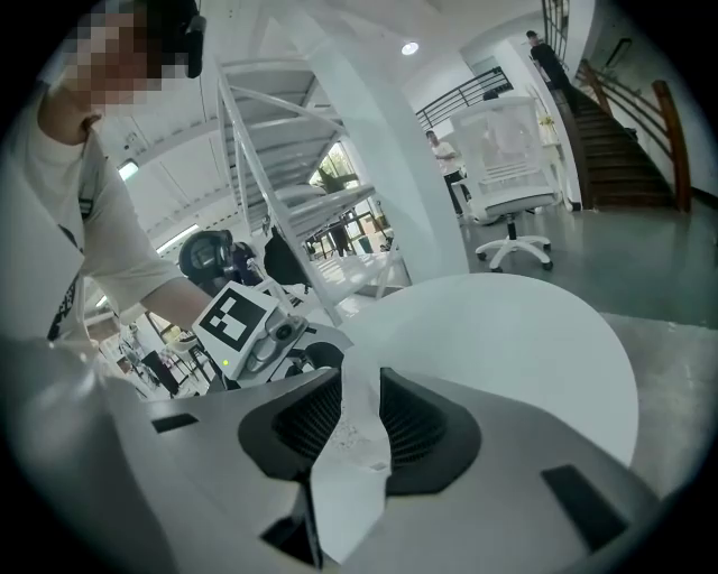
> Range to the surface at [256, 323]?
Close to 15.9cm.
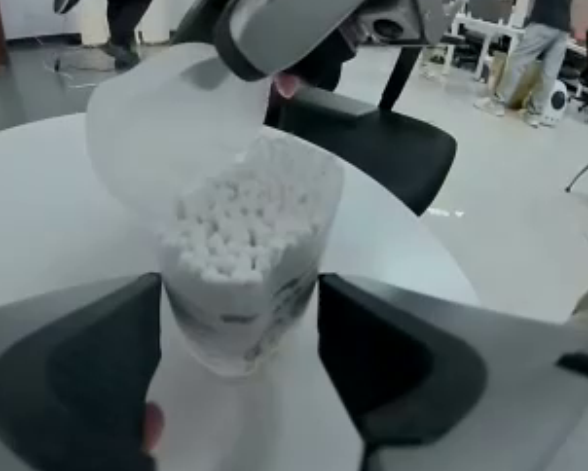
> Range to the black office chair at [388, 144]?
Close to 75.0cm.
